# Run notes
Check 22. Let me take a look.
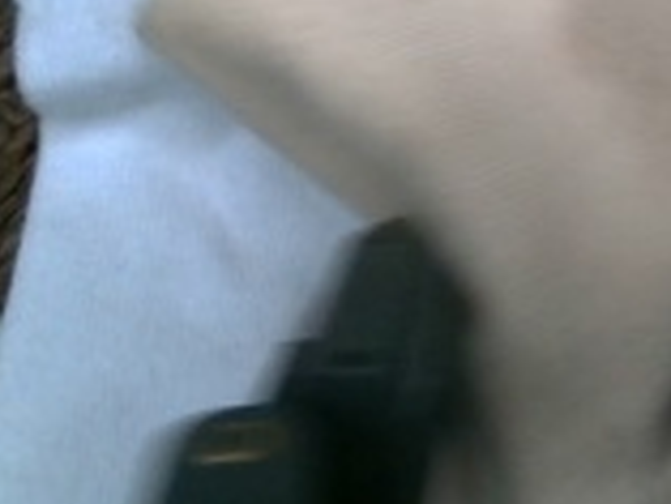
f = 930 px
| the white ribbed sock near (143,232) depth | 0.122 m |
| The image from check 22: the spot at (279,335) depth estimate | 0.121 m |
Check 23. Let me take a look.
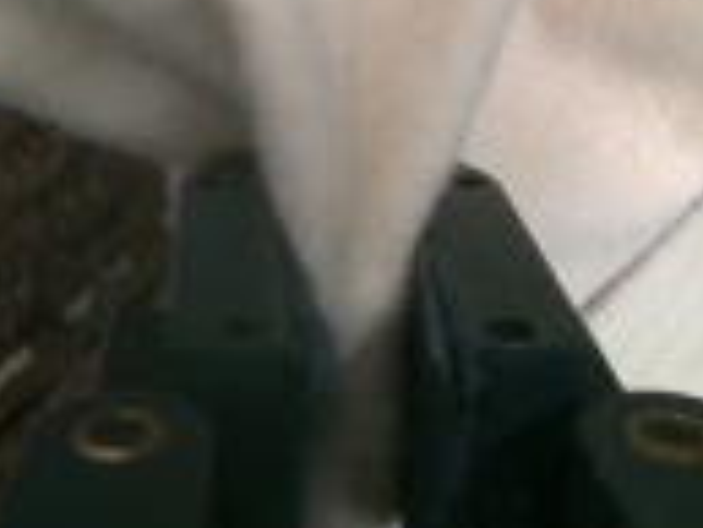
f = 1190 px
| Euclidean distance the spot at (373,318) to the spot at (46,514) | 0.036 m |
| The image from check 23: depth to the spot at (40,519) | 0.063 m |
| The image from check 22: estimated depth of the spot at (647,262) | 0.076 m |
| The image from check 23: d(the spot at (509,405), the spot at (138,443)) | 0.025 m |
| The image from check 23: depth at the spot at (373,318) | 0.094 m |
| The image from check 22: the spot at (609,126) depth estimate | 0.075 m |
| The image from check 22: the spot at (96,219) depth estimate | 0.122 m |
